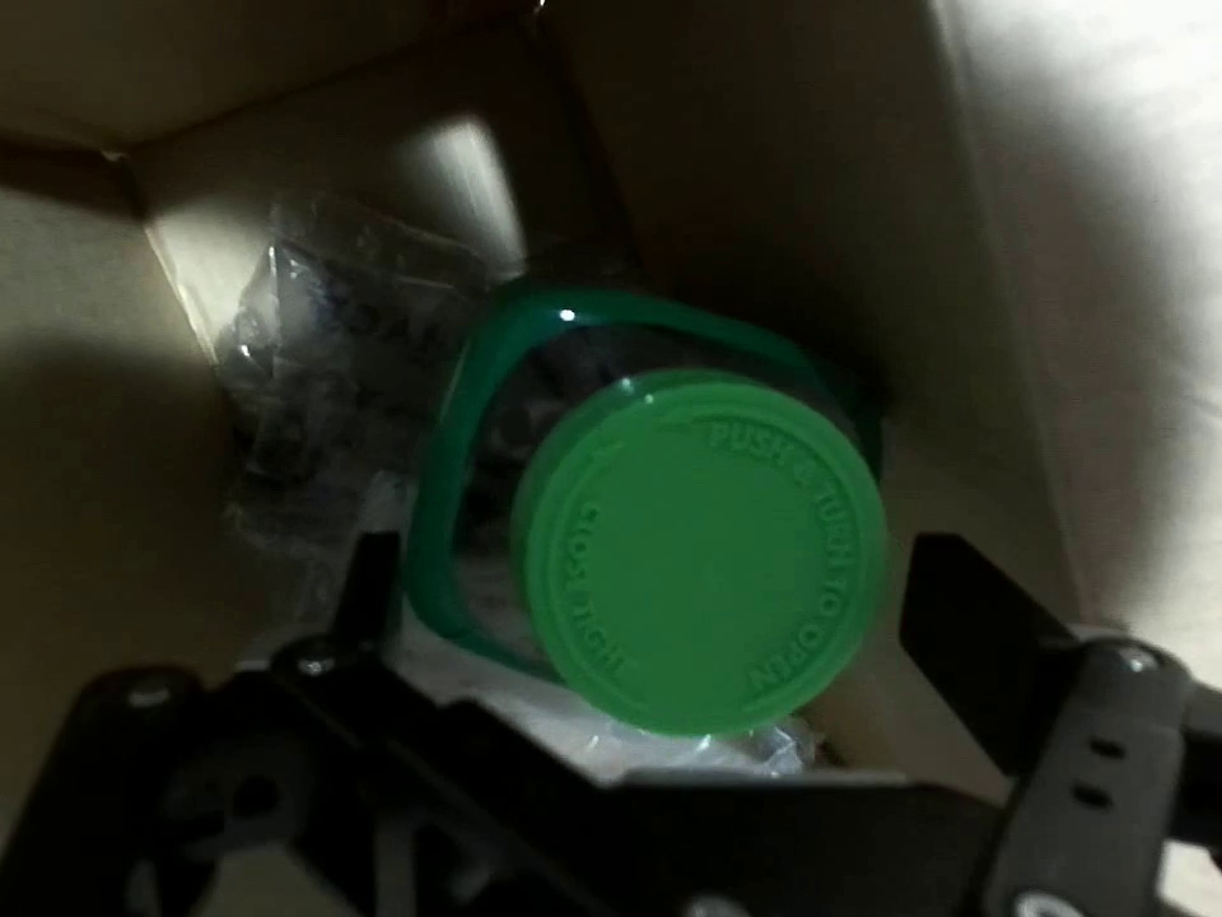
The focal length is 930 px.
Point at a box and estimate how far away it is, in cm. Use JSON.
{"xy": [952, 182], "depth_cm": 13.3}
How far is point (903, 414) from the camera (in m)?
0.180
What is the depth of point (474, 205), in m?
0.339
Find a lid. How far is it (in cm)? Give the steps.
Position in the image: (698, 504)
Opposite edges: (514, 551), (885, 551)
Span in pixels = 885 - 514 = 371 px
True span: about 5.7 cm
Distance = focal length * true span / span in pixels = 930 * 5.7 / 371 = 14.3 cm
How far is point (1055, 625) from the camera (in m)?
0.127
